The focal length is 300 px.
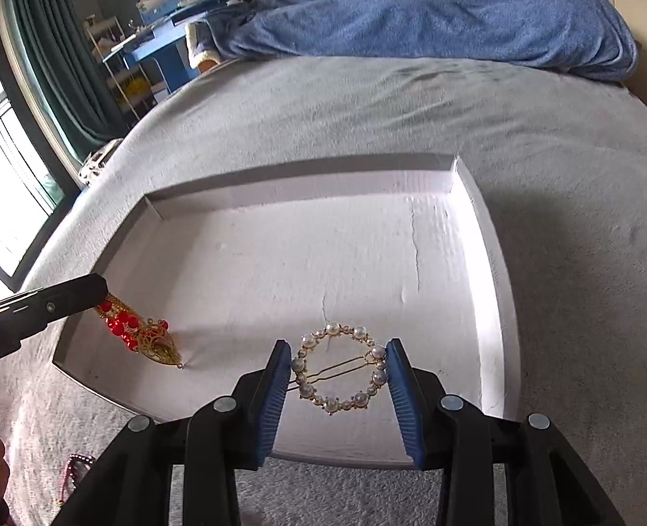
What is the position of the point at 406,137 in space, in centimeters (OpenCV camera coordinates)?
(8.7, -13.5, 28.8)

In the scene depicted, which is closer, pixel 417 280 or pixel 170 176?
pixel 417 280

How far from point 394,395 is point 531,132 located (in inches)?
13.67

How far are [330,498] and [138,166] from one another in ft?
1.720

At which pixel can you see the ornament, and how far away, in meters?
(141, 332), 0.155 meters

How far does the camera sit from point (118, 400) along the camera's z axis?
15.5 centimetres

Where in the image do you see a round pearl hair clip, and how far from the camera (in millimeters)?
(340, 370), 141 millimeters

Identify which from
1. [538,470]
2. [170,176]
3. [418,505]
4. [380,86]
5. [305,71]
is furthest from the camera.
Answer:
[305,71]

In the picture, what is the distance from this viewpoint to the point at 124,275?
0.229 meters

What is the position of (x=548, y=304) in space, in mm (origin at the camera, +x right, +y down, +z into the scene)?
(135, 23, 138)

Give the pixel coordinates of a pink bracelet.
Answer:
(74, 471)

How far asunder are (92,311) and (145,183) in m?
0.239

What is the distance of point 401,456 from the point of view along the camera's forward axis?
110 mm

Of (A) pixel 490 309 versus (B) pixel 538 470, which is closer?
(B) pixel 538 470

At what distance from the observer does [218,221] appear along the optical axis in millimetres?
248

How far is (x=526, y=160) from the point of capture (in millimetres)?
229

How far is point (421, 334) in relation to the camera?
14.7 centimetres

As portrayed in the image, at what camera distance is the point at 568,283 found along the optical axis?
142 millimetres

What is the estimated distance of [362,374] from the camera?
0.447ft

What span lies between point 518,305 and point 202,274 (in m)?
0.218

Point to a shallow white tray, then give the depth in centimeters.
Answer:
[488,231], 14.0 centimeters
